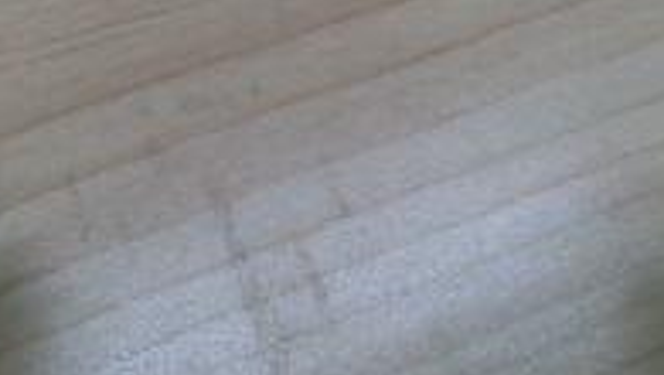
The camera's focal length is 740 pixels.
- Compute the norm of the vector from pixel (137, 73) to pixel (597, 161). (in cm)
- roughly 7.1 cm
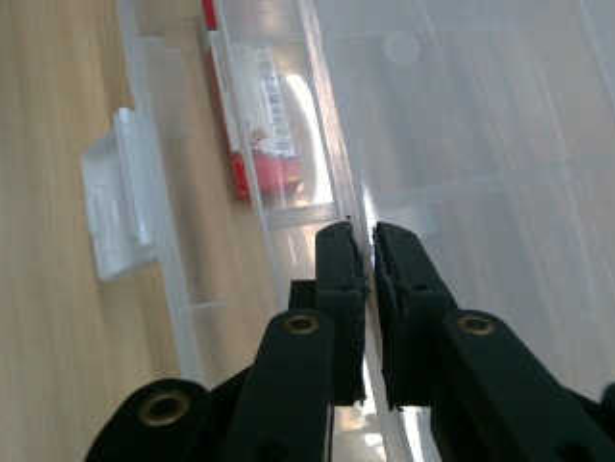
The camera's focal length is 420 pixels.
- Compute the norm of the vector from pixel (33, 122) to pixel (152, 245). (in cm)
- roughly 16.4 cm
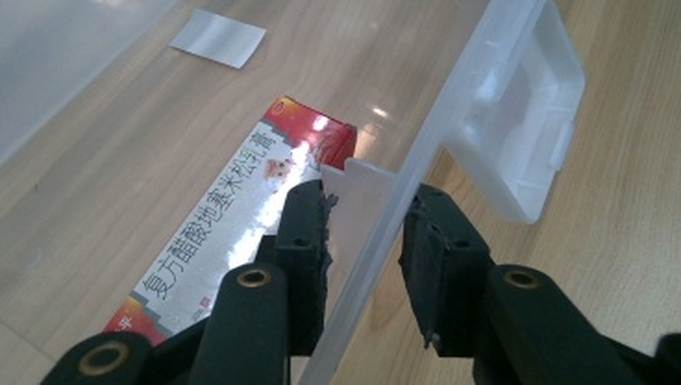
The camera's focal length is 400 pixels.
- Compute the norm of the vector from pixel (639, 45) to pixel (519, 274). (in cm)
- roughly 23.4 cm
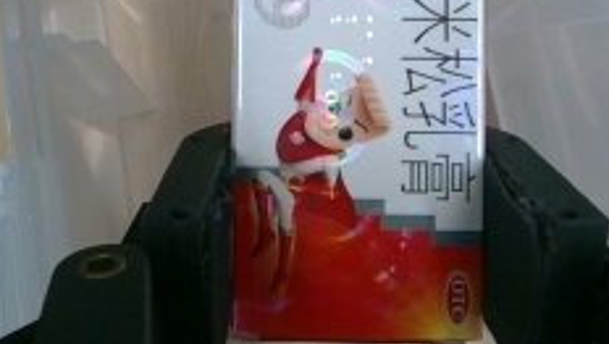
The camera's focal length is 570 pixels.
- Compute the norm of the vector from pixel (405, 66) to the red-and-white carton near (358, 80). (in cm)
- roughly 0.8 cm
